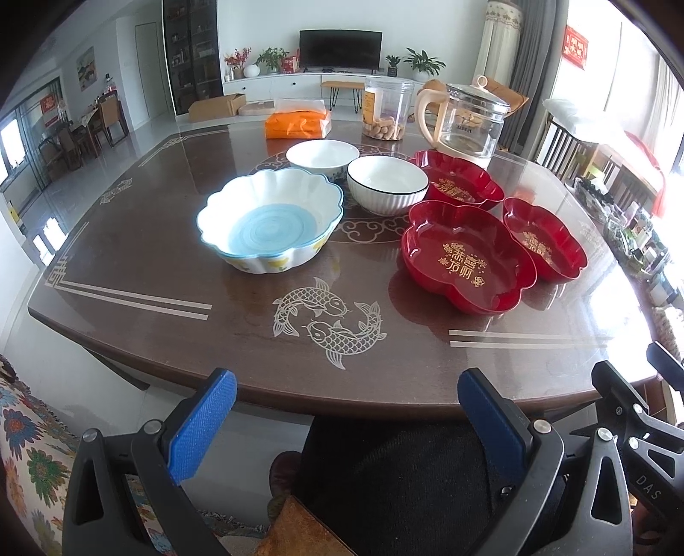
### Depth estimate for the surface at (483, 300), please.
Approximately 275 millimetres

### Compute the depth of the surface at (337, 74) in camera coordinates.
Approximately 2011 millimetres

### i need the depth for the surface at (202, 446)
Approximately 71 millimetres

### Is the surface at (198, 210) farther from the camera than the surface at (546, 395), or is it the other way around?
The surface at (198, 210)

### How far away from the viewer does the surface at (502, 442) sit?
Approximately 66 millimetres

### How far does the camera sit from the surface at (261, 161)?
Approximately 455 millimetres

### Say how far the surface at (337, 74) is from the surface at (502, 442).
Approximately 3028 millimetres

